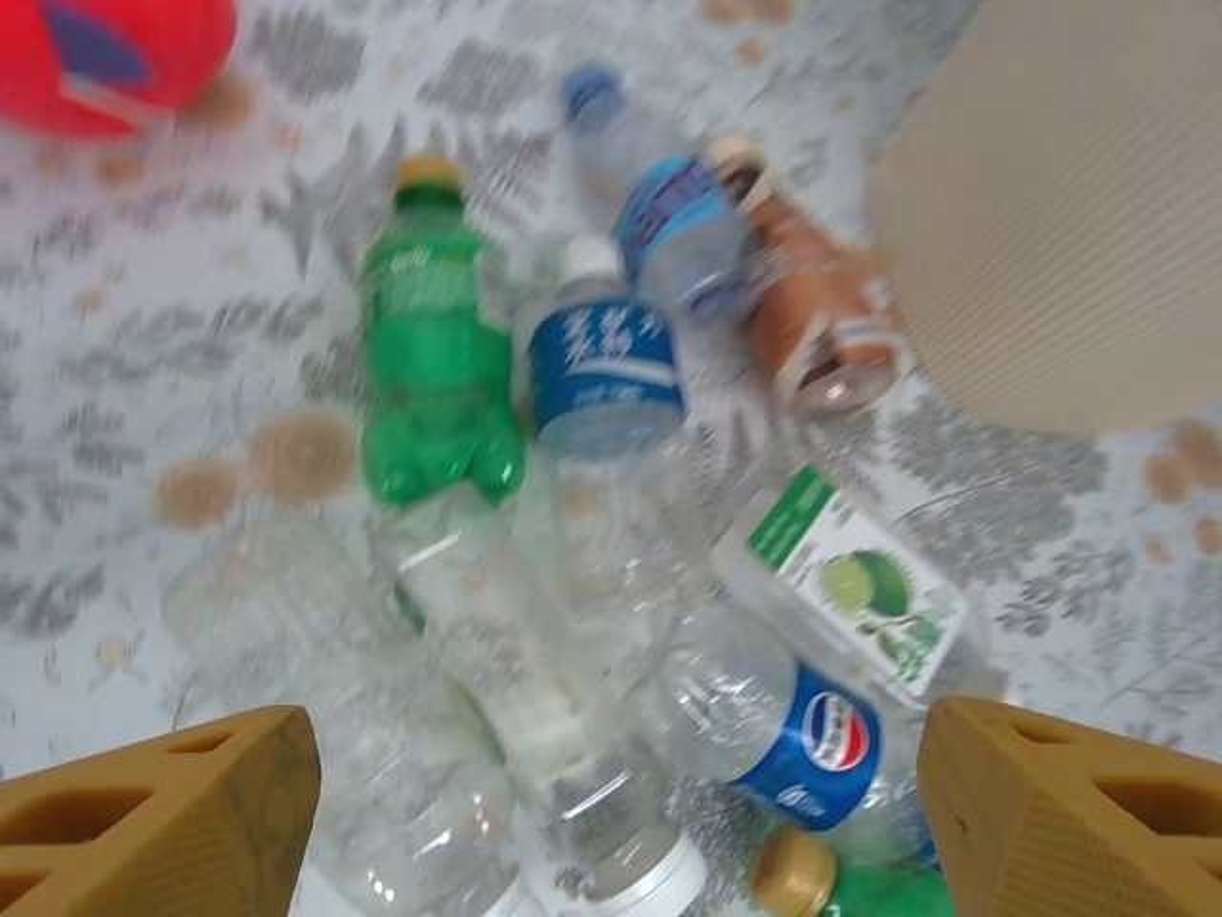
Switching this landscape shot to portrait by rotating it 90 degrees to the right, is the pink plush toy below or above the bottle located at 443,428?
above

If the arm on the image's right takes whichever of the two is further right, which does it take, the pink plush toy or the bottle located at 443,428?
the bottle

